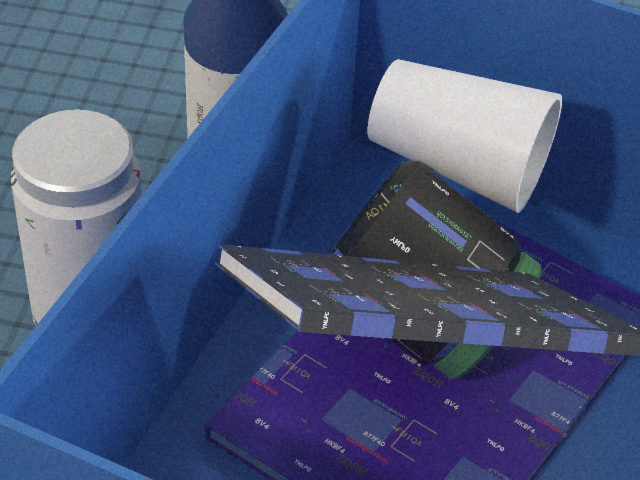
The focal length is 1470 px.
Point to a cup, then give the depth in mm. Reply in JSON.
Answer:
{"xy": [467, 128], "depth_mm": 790}

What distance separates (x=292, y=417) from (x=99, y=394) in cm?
12.5

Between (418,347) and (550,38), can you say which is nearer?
(418,347)

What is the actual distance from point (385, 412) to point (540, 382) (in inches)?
3.62

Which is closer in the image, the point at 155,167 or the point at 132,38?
the point at 155,167

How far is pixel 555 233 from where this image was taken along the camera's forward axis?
0.937 meters

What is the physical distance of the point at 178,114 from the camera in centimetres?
100.5

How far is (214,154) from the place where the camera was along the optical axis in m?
0.768

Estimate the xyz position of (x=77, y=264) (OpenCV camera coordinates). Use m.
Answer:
(-0.131, 0.013, 0.796)

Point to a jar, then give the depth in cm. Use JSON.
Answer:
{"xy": [69, 196], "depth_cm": 76.2}

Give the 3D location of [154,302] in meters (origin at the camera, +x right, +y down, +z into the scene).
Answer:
(-0.085, 0.032, 0.762)

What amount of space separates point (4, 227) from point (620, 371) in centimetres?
38.8

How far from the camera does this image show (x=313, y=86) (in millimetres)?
880

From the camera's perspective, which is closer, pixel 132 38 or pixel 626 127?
pixel 626 127

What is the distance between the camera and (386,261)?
2.445ft

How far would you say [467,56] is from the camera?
0.897 meters

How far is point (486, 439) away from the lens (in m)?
0.809

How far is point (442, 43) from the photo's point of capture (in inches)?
35.39

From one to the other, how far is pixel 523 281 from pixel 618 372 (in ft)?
0.456
